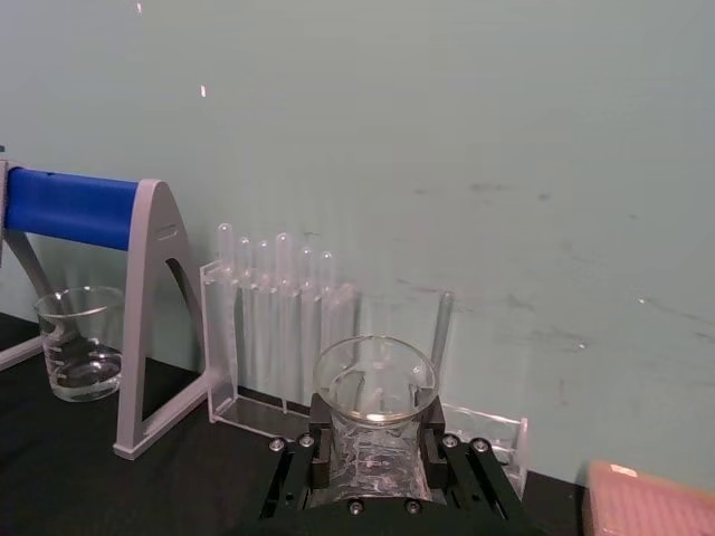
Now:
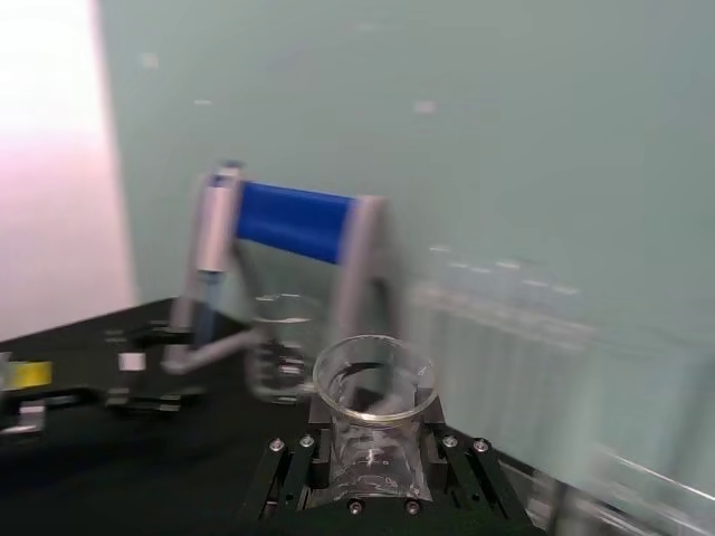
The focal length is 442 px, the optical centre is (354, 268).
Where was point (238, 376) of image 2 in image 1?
[38, 381]
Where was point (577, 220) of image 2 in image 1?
[345, 194]
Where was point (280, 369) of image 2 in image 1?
[85, 364]
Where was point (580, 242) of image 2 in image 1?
[349, 213]
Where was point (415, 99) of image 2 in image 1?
[196, 82]
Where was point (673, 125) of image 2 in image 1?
[403, 113]
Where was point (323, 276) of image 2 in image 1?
[129, 264]
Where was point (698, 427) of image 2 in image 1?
[445, 354]
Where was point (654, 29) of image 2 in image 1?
[381, 32]
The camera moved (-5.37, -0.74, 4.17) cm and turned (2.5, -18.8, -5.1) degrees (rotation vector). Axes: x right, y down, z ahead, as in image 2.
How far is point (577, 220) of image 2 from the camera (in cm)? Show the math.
Same point in image 1: (345, 194)
Lens distortion: small
Without the rotation = (345, 194) rotated by (-2.5, 18.8, 5.1) degrees = (500, 217)
Parallax in x = 500 - 577 = -77 px
Pixels from centre = 500 - 354 = 146 px
Depth = (focal length * move right - pixels from centre * move ahead) / parallax = (442 * (-5.37) - 146 * 4.17) / (-77) = (-2373.54 - 608.82) / (-77) = -2982.36 / (-77) = 38.7 cm
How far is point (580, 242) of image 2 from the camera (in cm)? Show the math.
Same point in image 1: (349, 213)
Lens distortion: small
Without the rotation = (349, 213) rotated by (-2.5, 18.8, 5.1) degrees = (503, 237)
Parallax in x = 503 - 580 = -77 px
Pixels from centre = 503 - 354 = 149 px
Depth = (focal length * move right - pixels from centre * move ahead) / parallax = (442 * (-5.37) - 149 * 4.17) / (-77) = (-2373.54 - 621.33) / (-77) = -2994.87 / (-77) = 38.9 cm
